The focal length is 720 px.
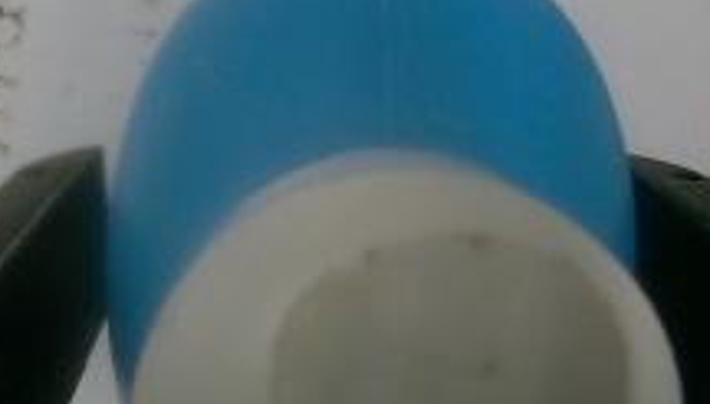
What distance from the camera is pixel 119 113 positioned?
22.1cm

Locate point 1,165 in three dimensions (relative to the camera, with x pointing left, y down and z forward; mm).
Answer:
(115, -12, 221)

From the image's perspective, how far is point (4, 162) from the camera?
0.22m

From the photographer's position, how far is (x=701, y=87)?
0.23 m

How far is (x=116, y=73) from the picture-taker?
218 mm

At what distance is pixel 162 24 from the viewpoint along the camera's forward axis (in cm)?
21.6

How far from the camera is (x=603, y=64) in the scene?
8.97 inches

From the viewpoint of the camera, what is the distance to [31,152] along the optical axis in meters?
0.22

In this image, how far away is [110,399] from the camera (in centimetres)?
24.0

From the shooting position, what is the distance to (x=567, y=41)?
0.22 metres
